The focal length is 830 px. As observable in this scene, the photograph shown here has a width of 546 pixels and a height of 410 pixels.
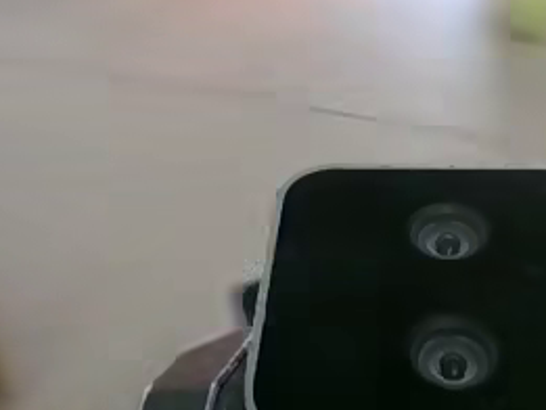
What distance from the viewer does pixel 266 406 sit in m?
0.078

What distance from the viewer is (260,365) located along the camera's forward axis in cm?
8.1

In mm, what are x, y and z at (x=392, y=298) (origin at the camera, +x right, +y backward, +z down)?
(13, -86, 10)

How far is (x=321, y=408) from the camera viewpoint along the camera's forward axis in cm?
7.7

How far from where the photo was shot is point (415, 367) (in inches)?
3.13

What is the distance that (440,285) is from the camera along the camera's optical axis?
0.286 ft

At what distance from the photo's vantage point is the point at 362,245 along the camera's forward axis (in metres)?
0.093

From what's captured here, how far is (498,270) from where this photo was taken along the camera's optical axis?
0.088m

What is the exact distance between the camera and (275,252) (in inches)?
3.69

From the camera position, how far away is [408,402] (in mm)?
77

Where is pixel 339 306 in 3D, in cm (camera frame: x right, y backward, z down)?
(0.7, -8.6, 1.1)

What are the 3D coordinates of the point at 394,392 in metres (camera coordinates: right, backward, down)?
(0.012, -0.078, 0.018)
